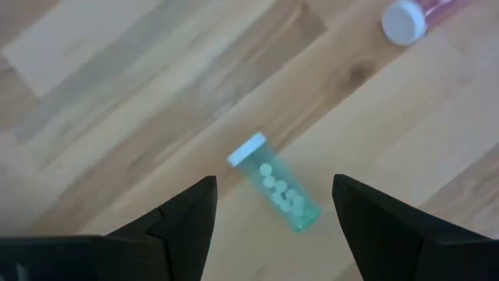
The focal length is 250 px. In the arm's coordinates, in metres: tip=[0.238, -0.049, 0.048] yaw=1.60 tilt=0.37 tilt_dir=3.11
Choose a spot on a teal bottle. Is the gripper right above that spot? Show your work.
Teal bottle: at (274, 184)
Spot straight below the gripper: (265, 173)
Gap right in the picture ≈ 0.007 m
Gap up in the picture ≈ -0.008 m
Picture right, in the arm's axes = (cos(yaw), sin(yaw)) = (cos(1.60), sin(1.60)) = (-0.029, 1.000)
Picture up, in the arm's axes = (-sin(yaw), cos(yaw)) = (-1.000, -0.029)
Move = gap right · picture right + gap up · picture up = 0.007 · (-0.029, 1.000) + (-0.008) · (-1.000, -0.029) = (0.008, 0.007) m
New position = tip + move = (0.238, -0.049) + (0.008, 0.007) = (0.246, -0.042) m
Length of the move = √(0.008² + 0.007²) = 0.011 m
Lined up (within 0.02 m)? 0.011 < 0.02, so yes
